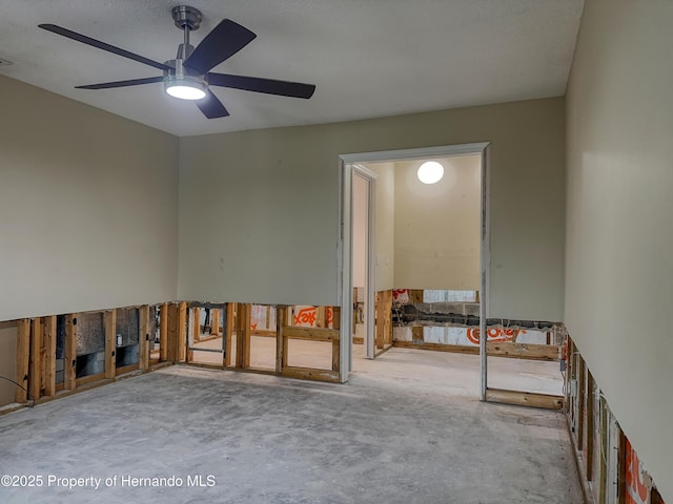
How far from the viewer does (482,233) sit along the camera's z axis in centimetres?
409

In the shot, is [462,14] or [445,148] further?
[445,148]

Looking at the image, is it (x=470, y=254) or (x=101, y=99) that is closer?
(x=101, y=99)

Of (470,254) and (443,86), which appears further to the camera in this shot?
(470,254)

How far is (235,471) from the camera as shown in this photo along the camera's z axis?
8.67ft

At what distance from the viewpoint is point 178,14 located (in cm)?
255

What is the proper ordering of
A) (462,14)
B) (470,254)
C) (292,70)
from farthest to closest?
(470,254) > (292,70) > (462,14)

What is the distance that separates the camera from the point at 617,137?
1.55 meters

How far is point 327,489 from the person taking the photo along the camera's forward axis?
2.44m

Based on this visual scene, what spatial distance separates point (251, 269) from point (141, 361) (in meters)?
1.58

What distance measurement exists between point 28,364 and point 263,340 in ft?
11.4

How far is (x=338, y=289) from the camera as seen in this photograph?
464cm

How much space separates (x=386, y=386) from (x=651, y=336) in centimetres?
353

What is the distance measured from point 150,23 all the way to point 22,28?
2.85 ft

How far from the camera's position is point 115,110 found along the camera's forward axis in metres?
4.40

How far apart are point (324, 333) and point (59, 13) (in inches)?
135

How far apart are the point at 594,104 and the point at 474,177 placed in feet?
13.4

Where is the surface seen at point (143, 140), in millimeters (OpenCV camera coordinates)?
(-2107, -1223, 4859)

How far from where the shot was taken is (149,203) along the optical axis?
495 cm

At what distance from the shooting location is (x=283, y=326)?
490 cm

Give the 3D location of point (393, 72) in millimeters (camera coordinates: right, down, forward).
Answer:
(438, -1371, 3402)

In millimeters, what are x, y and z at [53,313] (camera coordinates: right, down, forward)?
(-2516, 546, 3951)

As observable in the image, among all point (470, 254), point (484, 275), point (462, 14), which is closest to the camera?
point (462, 14)
